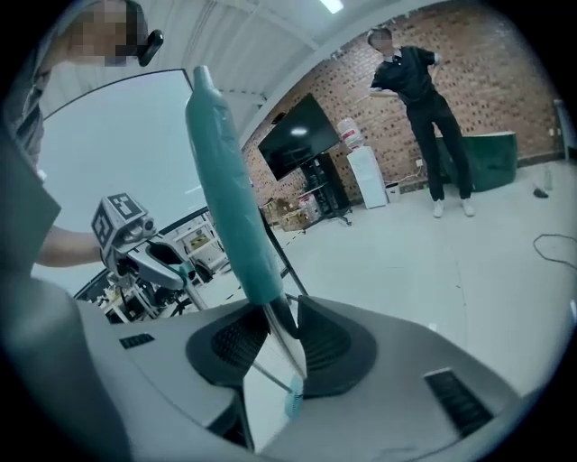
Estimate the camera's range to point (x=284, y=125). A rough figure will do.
146 centimeters
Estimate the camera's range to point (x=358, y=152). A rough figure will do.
139 centimeters
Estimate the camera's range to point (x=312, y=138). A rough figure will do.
137 centimeters
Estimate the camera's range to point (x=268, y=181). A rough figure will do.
296 centimeters
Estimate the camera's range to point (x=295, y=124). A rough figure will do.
138 centimeters
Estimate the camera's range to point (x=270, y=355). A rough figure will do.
57 centimeters
